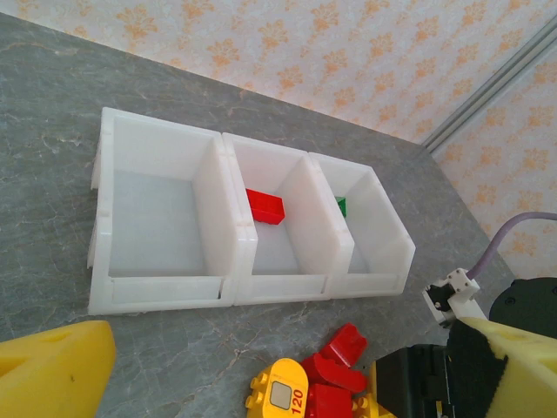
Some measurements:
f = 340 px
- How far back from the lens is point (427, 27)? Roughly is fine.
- ~0.66 m
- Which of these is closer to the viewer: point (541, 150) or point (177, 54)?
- point (177, 54)
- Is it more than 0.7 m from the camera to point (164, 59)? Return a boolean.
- false
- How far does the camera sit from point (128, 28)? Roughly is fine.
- ~0.52 m
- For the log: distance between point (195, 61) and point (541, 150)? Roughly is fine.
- ~0.74 m
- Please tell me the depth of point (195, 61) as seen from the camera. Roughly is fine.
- ~0.59 m
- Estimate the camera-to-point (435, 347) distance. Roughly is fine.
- ~0.29 m
